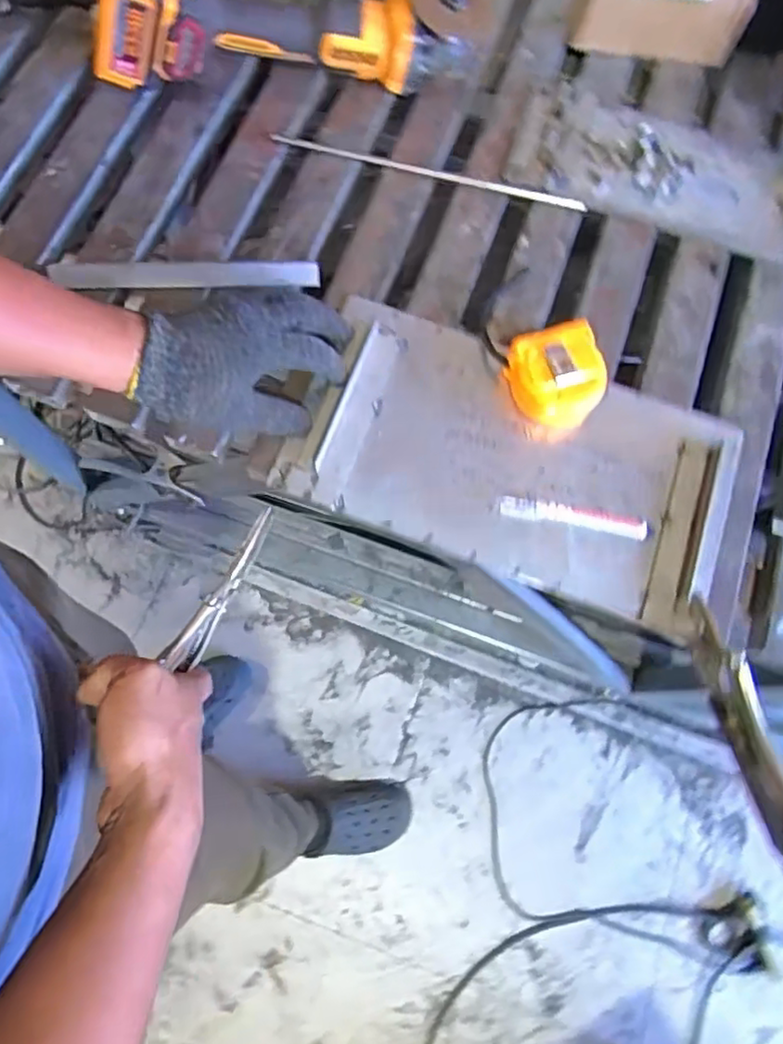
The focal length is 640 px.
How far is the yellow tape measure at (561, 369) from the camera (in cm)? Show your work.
Edges: (539, 330), (572, 430)
Real span ≈ 9.2 cm
Span in pixels = √((572 - 539)² + (430 - 330)²) = 105 px
Depth = focal length · real span / span in pixels = 640 · 9.2 / 105 = 56.1 cm
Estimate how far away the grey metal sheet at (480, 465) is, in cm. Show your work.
Edges: (327, 391), (722, 540)
Real span ≈ 36.5 cm
Span in pixels = √((722 - 327)² + (540 - 391)²) = 422 px
Depth = focal length · real span / span in pixels = 640 · 36.5 / 422 = 55.4 cm
